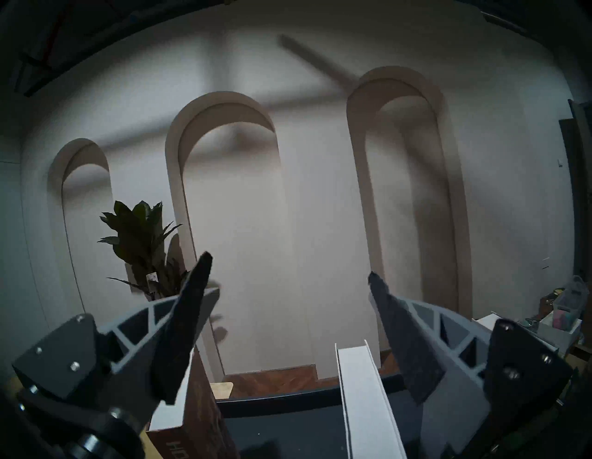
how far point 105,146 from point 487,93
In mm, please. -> Looks like 3003 millimetres.
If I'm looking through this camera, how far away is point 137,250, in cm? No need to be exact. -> It's roughly 130 centimetres from the lens.
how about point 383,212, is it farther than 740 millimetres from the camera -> Yes
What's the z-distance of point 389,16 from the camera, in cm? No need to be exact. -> It's 141 centimetres away.
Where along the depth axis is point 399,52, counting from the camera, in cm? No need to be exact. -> Roughly 143 centimetres from the viewpoint.
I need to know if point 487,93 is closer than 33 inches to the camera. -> No
